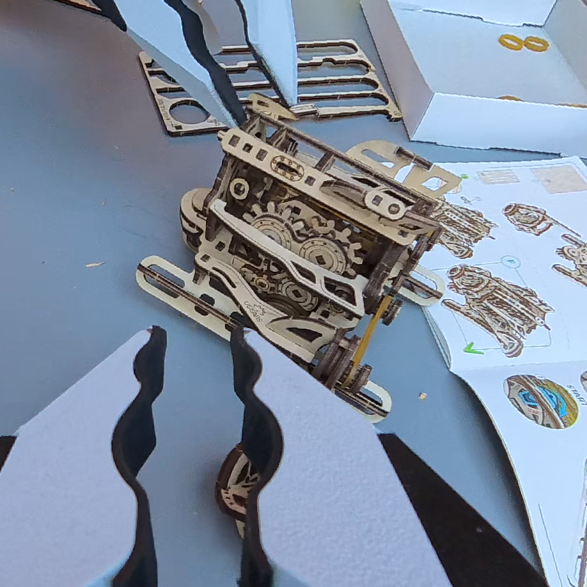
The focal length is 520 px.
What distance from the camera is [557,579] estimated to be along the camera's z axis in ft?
0.679

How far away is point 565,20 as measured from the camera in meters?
0.518

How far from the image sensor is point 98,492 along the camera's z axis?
7.4 centimetres

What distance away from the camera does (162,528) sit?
0.180 m

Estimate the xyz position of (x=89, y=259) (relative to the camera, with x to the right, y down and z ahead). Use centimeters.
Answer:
(-10.5, -1.6, 25.3)

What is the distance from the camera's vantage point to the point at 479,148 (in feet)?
1.309

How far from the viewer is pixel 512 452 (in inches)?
9.05

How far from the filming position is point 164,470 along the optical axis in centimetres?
19.4

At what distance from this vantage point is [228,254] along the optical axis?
0.743 ft

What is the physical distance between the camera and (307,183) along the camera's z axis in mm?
207

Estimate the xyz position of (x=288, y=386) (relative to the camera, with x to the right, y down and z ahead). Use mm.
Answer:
(-2, 20, 107)
